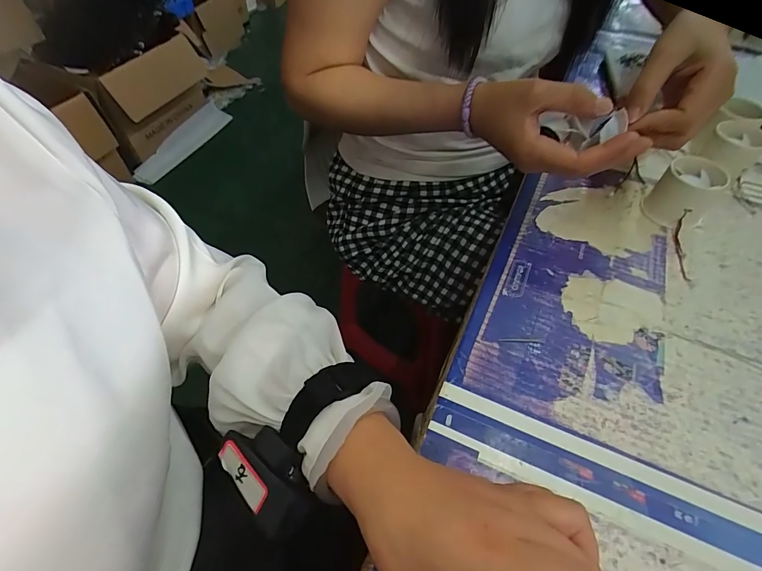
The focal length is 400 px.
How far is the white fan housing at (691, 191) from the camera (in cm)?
39.7
